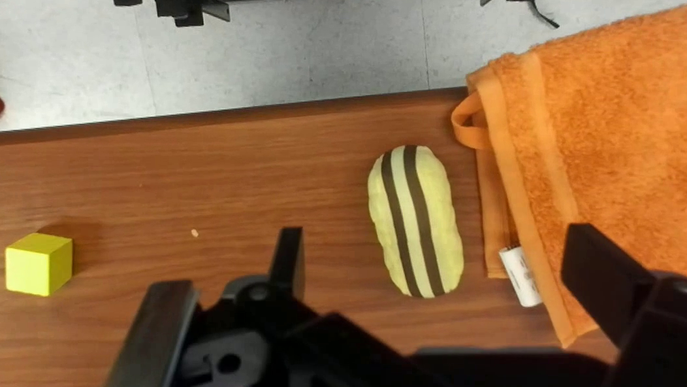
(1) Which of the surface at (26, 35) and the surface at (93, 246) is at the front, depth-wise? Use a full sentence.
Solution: Comparing how far the surface at (26, 35) and the surface at (93, 246) are from the camera, the nearer is the surface at (93, 246).
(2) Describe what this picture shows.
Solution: A black gripper is above a brown wood-grain surface with a yellow block, a yellow rounded object with dark stripes and an orange towel on it, and a pale floor beyond the edge.
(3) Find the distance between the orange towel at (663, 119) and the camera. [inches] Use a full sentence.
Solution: The range from the camera to the orange towel at (663, 119) is 10.3 inches.
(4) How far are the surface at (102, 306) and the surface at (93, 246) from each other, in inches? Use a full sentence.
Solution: The estimated distance from the surface at (93, 246) to the surface at (102, 306) is 1.8 inches.
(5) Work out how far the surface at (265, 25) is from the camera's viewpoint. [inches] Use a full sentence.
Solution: From the lens, the surface at (265, 25) is about 39.4 inches away.
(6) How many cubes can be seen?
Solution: There is one cube.
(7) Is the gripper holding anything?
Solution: No, the gripper's black fingers are open with nothing held between them.
